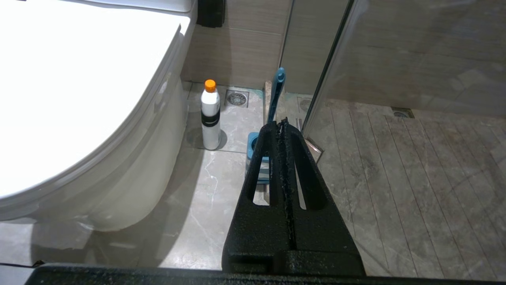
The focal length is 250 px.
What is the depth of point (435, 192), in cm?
75.1
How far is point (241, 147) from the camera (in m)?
0.857
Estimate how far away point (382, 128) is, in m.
0.913
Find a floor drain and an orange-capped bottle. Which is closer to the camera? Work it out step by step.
Floor drain: at (236, 97), depth ≈ 98.7 cm
Orange-capped bottle: at (210, 114), depth ≈ 72.4 cm
Depths: 72.4 < 98.7
Answer: orange-capped bottle
